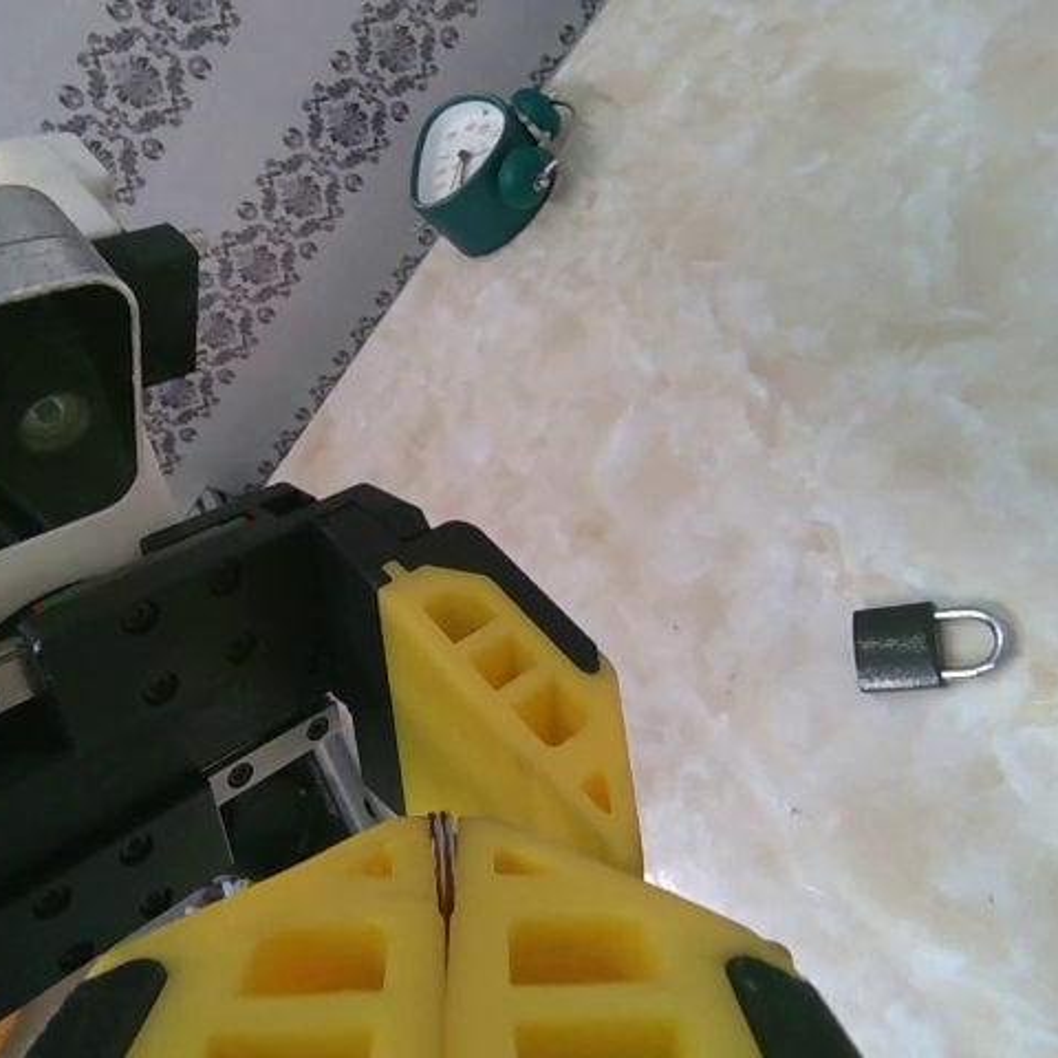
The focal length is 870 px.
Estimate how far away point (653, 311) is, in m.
0.463
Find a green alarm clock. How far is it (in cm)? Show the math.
Pixel: (483, 159)
Endpoints: (466, 254), (499, 97)
Apparent span = sqrt((499 - 466)^2 + (254 - 97)^2) = 160 px
Real span ≈ 9.5 cm
Distance = focal length * real span / apparent span = 870 * 9.5 / 160 = 51.7 cm
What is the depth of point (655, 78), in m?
0.514
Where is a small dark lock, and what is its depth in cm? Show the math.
Pixel: (900, 655)
Endpoints: (925, 602), (935, 685)
Apparent span = sqrt((935 - 925)^2 + (685 - 602)^2) = 84 px
Real span ≈ 3.0 cm
Distance = focal length * real span / apparent span = 870 * 3.0 / 84 = 31.1 cm
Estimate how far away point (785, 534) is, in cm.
37.5
